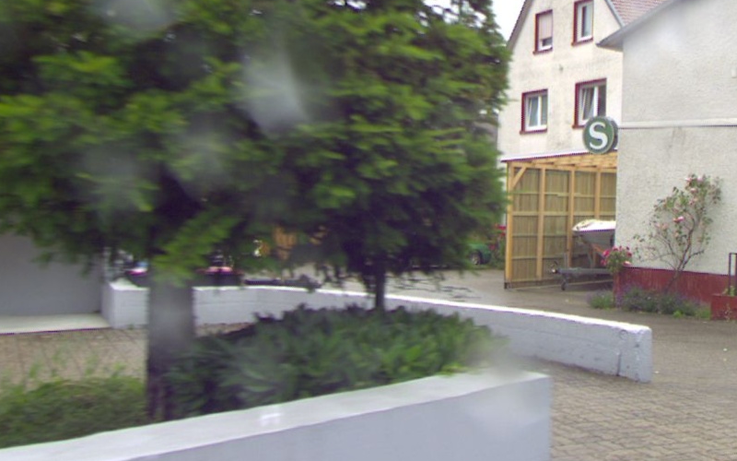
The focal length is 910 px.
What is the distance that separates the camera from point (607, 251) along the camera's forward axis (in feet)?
74.3

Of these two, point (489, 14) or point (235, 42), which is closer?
point (235, 42)

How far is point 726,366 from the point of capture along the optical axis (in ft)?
33.1

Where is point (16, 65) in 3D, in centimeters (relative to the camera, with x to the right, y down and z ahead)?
(-108, -49, 285)

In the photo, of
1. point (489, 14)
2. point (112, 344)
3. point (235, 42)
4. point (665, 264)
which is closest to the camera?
point (235, 42)

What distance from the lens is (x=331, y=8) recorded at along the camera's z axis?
2.98 m

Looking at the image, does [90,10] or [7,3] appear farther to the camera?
[90,10]

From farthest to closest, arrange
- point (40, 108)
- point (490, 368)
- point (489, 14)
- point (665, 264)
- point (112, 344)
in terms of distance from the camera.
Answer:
point (665, 264)
point (112, 344)
point (490, 368)
point (489, 14)
point (40, 108)

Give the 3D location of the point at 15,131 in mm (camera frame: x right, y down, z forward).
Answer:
(-978, -264, 2562)

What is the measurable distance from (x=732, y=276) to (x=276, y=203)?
51.2ft

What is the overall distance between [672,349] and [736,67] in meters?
7.33

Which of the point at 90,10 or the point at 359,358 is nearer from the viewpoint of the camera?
the point at 90,10

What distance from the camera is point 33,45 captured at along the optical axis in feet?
9.67

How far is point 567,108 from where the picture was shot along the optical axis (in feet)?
97.2

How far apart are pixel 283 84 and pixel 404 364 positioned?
5828 millimetres

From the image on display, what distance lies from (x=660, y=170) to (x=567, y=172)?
18.3 feet

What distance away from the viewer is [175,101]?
2778 millimetres

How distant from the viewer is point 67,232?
9.87ft

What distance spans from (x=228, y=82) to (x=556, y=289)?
778 inches

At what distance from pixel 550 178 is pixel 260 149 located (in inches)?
829

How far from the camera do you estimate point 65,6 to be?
8.95 feet

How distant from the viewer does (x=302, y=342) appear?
31.3 feet

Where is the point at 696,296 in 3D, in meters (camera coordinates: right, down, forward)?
(6.28, 1.22, 17.32)
